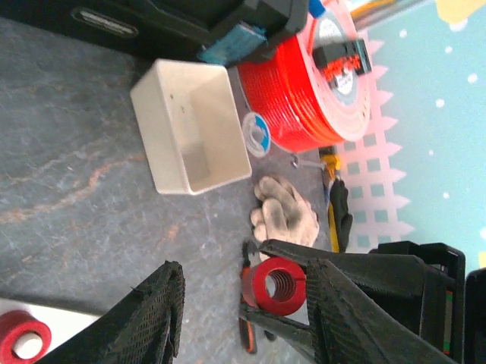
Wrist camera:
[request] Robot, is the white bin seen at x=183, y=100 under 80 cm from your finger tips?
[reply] yes
